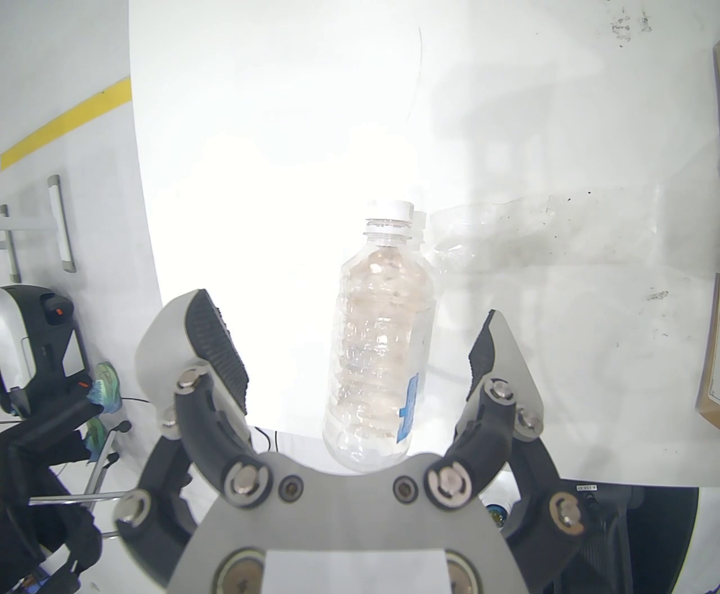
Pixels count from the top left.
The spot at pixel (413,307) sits 19.3 centimeters from the camera.
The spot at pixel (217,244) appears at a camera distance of 25.3 centimeters.
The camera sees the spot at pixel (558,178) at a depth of 16.4 centimeters.
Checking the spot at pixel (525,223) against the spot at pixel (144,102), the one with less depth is the spot at pixel (525,223).
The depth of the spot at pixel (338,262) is 22.0 centimeters.
